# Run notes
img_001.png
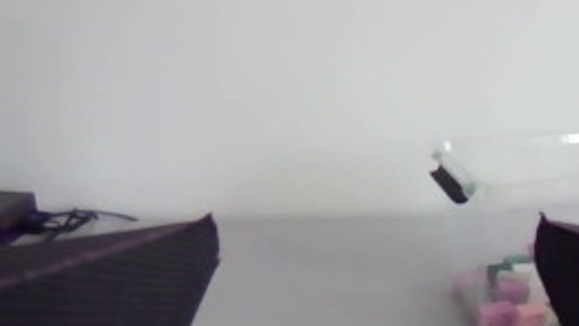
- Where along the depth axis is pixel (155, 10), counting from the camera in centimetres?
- I'd estimate 78.1cm.
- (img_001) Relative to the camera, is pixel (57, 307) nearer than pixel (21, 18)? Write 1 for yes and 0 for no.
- 1
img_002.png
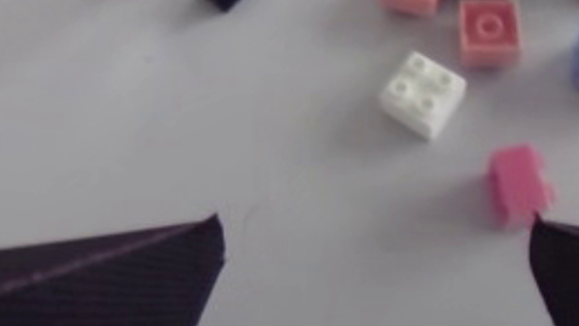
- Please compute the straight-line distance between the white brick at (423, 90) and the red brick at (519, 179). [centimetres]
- Close to 6.7cm.
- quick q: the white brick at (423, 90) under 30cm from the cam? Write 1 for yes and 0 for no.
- 1
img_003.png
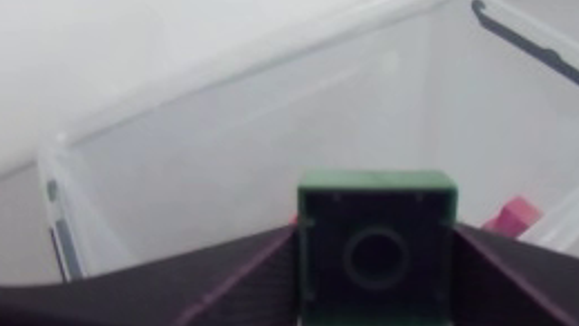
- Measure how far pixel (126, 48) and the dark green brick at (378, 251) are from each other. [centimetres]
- Straight line: 44.8cm.
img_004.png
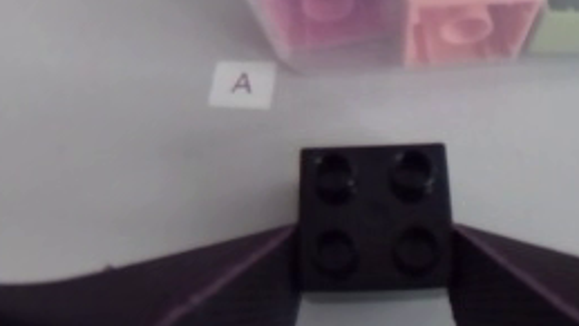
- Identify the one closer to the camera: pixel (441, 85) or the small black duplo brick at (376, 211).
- The small black duplo brick at (376, 211) is in front.
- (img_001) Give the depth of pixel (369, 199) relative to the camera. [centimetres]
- Its depth is about 82.9cm.
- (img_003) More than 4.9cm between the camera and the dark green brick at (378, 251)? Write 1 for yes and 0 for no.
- 1
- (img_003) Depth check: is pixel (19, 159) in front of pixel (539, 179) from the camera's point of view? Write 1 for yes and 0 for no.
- 0
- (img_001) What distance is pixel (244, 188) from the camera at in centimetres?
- I'd say 84.3cm.
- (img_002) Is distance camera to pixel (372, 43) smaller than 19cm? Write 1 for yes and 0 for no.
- 0
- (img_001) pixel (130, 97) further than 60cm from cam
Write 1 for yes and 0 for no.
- 1
